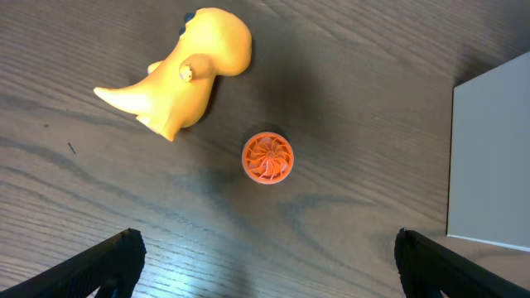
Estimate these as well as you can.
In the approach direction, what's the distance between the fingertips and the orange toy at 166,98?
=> 149 mm.
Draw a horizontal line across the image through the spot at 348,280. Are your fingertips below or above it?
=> Above.
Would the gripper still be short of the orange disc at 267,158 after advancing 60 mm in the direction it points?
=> Yes.
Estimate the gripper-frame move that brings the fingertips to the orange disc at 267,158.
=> Right by 1 mm, then down by 50 mm, then forward by 158 mm.
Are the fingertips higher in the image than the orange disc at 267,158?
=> No.
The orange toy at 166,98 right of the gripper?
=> No.
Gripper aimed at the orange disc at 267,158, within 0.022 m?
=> No.
